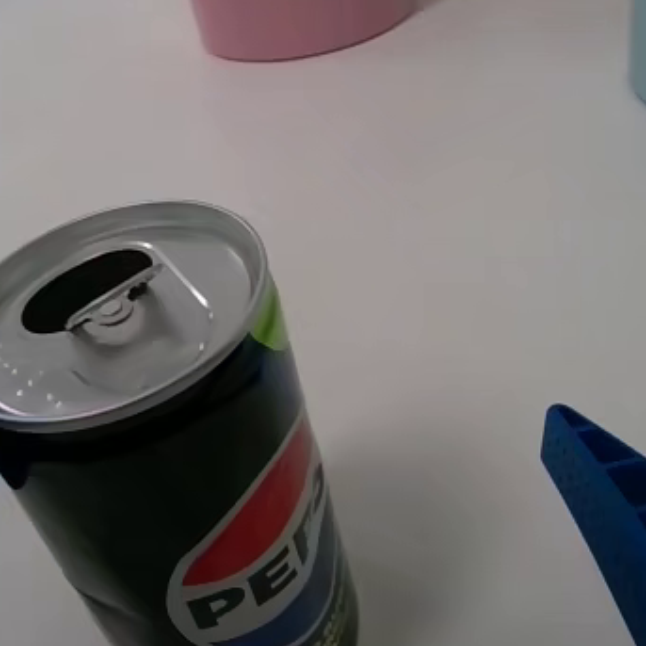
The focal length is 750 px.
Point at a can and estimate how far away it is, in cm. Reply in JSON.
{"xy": [151, 405], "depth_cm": 9.7}
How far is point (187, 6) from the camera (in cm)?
60.3
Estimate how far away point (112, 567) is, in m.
0.112
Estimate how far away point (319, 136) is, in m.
0.368
